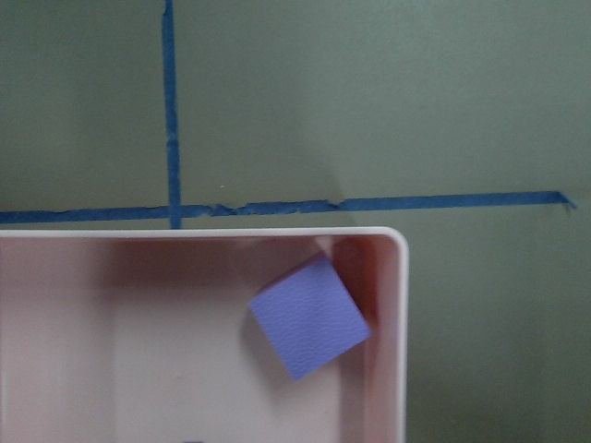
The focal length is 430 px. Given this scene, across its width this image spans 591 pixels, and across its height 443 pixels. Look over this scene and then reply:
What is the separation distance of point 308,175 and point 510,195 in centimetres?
16.1

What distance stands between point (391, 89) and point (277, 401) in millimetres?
269

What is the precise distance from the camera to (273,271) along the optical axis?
34.6 centimetres

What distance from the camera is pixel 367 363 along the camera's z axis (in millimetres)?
340

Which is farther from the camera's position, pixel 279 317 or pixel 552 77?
pixel 552 77

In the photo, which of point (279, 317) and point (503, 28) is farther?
point (503, 28)

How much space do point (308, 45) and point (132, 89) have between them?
150 millimetres

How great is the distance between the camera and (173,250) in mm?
349

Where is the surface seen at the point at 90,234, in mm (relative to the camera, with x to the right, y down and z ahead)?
(-121, 9, 251)

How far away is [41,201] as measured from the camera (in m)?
0.356

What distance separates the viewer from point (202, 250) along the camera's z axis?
0.349 m

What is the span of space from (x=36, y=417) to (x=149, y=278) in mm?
151

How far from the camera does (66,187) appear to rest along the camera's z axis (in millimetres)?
355

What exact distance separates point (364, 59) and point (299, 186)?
11.5cm

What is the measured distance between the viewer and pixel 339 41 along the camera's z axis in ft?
1.136

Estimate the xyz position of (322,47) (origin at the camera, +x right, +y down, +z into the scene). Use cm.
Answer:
(2.1, -14.0, 34.7)

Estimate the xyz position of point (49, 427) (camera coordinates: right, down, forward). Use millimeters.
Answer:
(-206, 173, 353)

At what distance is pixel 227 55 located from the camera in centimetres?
35.0

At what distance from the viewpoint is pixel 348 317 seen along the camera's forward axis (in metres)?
0.285

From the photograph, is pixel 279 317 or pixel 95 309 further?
pixel 95 309

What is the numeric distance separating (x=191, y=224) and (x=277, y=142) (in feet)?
0.320
